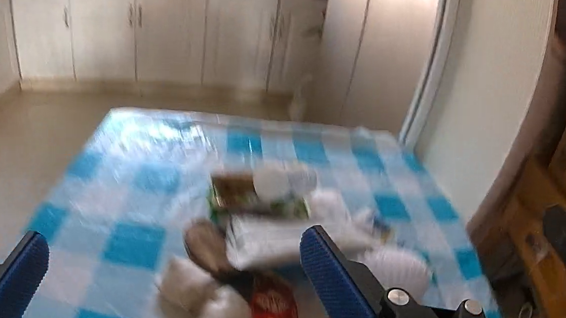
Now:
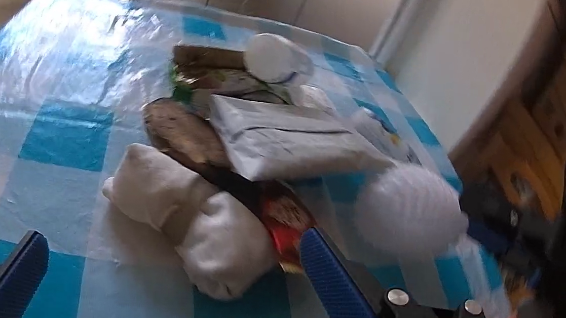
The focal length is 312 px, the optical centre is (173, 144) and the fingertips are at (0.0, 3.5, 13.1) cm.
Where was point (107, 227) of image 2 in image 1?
[156, 306]
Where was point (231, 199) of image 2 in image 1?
[230, 291]
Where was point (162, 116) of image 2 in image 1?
[195, 235]
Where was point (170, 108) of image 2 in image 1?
[202, 227]
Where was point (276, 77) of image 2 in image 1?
[277, 197]
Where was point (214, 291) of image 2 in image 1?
out of view
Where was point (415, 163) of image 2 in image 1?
[397, 247]
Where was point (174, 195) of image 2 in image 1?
[195, 290]
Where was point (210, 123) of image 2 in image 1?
[226, 236]
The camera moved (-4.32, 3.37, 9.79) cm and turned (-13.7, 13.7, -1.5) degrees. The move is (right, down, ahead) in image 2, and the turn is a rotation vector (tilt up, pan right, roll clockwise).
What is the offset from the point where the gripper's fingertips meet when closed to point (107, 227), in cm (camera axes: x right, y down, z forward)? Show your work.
In image 1: (156, 306)
Lens distortion: significant, but it mostly cancels in the depth
Corrected for the turn = (156, 306) rotated by (13.7, -13.7, 1.5) degrees = (80, 223)
Parallax in x = 80 - 107 = -27 px
Pixels from centre = 80 - 173 = -93 px
Depth = (focal length * move right - pixels from centre * move ahead) / parallax = (312 * (-4.32) - (-93) * 9.79) / (-27) = (-1347.84 - (-910.47)) / (-27) = -437.37 / (-27) = 16.2 cm
Right of the camera ~ -3.6 cm
Down from the camera ~ 4.6 cm
From the fingertips = (right, down, depth) - fingertips = (-3.6, 4.6, 16.2) - (0.0, 3.5, 13.1) = (-3.6, 1.1, 3.1) cm
Between the fingers? no
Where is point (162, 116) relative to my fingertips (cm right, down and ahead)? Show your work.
In image 1: (195, 235)
Lens distortion: small
Corrected for the turn = (195, 235) rotated by (13.7, -13.7, 1.5) degrees = (119, 158)
Parallax in x = 119 - 162 = -43 px
Pixels from centre = 119 - 173 = -54 px
Depth = (focal length * move right - pixels from centre * move ahead) / parallax = (312 * (-4.32) - (-54) * 9.79) / (-43) = (-1347.84 - (-528.66)) / (-43) = -819.18 / (-43) = 19.1 cm
Right of the camera = (x - centre x) * depth / focal length = (162 - 173) * 19.1 / 312 = -0.7 cm
Down from the camera = (y - centre y) * depth / focal length = (116 - 144) * 19.1 / 312 = -1.7 cm
From the fingertips = (right, down, depth) - fingertips = (-0.7, -1.7, 19.1) - (0.0, 3.5, 13.1) = (-0.7, -5.2, 6.0) cm
Between the fingers? no
